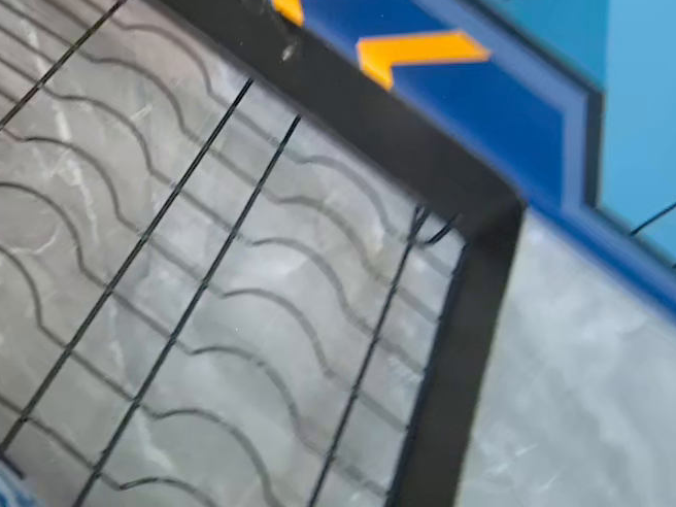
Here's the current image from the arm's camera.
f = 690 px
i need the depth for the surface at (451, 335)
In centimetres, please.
39.0cm

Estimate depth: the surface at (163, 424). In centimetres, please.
31.7cm

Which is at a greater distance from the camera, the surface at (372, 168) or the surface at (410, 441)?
The surface at (372, 168)

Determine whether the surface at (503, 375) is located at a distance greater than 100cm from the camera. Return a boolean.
False

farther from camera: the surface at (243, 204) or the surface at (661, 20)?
The surface at (661, 20)

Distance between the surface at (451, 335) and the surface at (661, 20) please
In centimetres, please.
22.4cm

